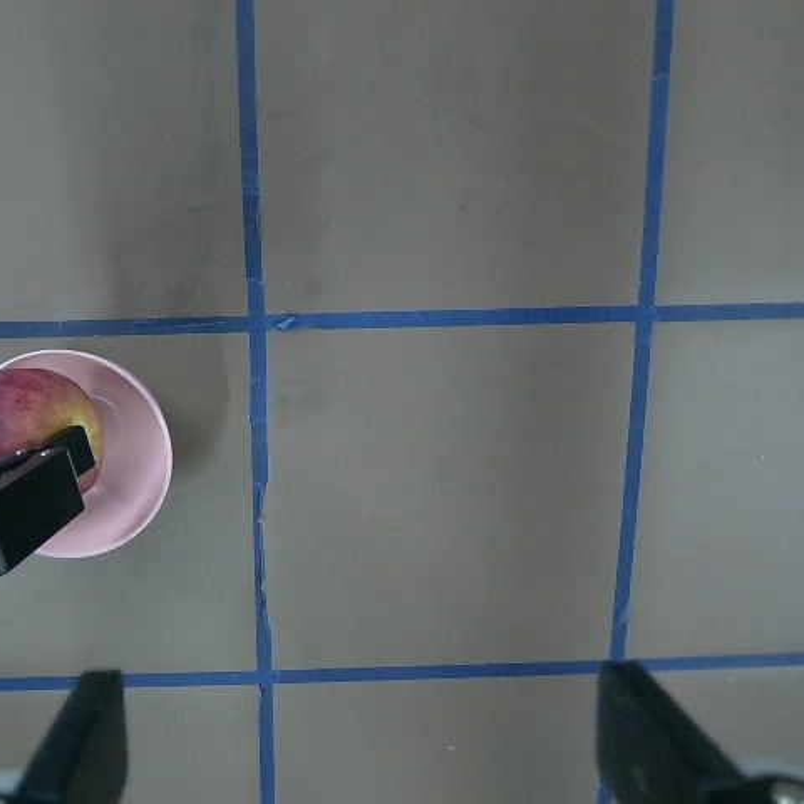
the plate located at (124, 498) L/R of the jaws = left
the plate depth = 18.6 in
